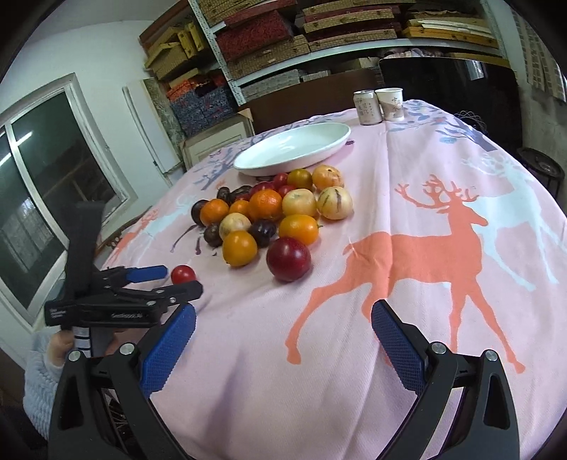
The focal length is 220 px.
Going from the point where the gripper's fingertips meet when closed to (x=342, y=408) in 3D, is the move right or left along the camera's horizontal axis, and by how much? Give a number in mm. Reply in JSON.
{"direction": "right", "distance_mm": 32}

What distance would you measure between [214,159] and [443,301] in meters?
0.785

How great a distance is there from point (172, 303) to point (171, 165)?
166.5 centimetres

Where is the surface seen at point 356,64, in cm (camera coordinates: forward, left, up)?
(92.5, -42.4, 105.1)

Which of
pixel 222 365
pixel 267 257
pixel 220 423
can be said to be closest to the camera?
pixel 220 423

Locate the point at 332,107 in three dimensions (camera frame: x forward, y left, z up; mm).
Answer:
(1092, -280, 795)

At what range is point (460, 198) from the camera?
0.607 ft

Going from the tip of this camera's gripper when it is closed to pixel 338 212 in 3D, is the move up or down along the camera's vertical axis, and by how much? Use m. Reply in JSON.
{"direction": "up", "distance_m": 0.068}

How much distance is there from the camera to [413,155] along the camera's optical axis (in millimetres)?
279

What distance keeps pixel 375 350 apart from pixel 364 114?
539 mm

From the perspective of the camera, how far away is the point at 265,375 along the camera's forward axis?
0.131m

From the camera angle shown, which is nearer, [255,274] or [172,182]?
[255,274]

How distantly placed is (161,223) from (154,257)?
5.01 inches

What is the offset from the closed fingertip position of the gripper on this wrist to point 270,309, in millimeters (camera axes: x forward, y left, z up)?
(48, 14, -20)

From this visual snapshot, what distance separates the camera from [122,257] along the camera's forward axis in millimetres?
382

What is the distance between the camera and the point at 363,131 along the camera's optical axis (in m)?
0.443

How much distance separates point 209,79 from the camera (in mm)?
1405

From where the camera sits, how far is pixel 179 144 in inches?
57.52

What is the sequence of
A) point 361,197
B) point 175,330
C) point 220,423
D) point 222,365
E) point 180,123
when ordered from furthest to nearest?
point 180,123 → point 361,197 → point 222,365 → point 220,423 → point 175,330

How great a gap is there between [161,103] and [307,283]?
1.881 meters

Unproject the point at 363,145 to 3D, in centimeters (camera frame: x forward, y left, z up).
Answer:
(37.6, -15.3, 18.6)

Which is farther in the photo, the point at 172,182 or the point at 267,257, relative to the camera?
the point at 172,182

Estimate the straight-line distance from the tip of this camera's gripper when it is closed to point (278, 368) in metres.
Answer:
0.052

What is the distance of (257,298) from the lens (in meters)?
0.192

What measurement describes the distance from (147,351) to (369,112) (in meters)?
0.593

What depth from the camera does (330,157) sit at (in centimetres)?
38.0

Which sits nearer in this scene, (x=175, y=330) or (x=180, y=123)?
(x=175, y=330)
